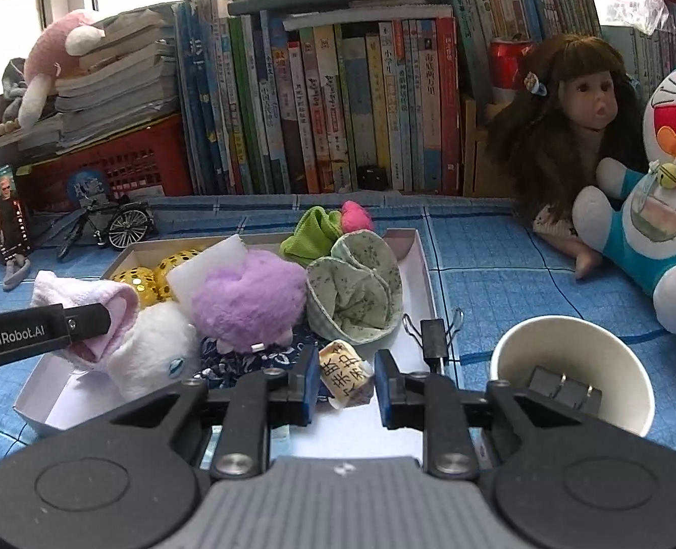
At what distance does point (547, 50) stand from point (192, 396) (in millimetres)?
421

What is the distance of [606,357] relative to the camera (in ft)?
0.46

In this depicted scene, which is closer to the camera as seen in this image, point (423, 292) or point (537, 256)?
point (423, 292)

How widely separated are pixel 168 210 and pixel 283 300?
13.32 inches

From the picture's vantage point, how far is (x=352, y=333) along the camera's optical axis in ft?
0.84

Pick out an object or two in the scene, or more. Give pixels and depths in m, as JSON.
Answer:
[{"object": "green-and-pink toy", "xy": [320, 232], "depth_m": 0.285}, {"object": "white foam block", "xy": [214, 262], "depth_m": 0.263}, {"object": "small yellow printed pouch", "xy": [346, 378], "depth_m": 0.136}, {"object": "green floral cloth", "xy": [356, 292], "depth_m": 0.262}, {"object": "paper cup", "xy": [573, 373], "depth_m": 0.154}, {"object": "purple fluffy toy", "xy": [250, 297], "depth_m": 0.224}]

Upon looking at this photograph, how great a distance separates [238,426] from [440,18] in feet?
1.52

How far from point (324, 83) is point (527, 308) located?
35.7 cm

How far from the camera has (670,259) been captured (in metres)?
0.21

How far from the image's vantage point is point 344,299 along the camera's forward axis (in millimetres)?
259

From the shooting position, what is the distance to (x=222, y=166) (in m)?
0.48

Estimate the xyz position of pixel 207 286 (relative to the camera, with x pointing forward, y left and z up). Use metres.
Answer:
(0.245, 0.089, -0.008)

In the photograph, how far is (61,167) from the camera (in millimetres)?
470

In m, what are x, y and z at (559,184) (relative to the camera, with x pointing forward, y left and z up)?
(0.329, -0.225, 0.091)

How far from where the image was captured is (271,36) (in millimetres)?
397

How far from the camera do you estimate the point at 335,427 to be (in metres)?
0.22

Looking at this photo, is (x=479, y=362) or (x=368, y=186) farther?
(x=368, y=186)

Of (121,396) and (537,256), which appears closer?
(121,396)
